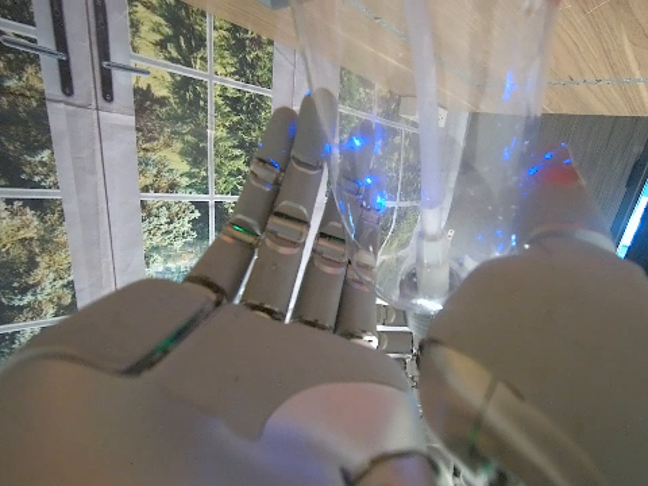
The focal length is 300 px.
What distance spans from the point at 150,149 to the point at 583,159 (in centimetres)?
159.4

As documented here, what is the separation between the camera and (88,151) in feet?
1.650

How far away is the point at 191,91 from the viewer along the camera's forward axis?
55.1cm

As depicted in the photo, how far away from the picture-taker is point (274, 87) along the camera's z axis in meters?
0.624

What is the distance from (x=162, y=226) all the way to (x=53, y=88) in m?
0.223

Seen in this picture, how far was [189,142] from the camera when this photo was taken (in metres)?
0.572

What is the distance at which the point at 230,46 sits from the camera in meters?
0.565

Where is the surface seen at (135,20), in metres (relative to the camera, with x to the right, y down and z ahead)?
(-0.276, -0.304, 0.489)

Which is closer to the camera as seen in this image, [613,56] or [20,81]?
[613,56]

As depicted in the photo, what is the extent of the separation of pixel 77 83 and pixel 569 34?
2.098 feet

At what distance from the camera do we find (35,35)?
1.458 ft

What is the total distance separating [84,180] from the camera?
0.511 m

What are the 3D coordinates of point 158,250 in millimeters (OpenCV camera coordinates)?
(-302, 14, 592)

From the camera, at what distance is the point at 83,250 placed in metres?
0.535

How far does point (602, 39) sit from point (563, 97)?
20.6 cm

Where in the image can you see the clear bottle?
[456, 161]

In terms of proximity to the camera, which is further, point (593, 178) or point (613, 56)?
point (593, 178)

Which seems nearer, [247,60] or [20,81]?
[20,81]
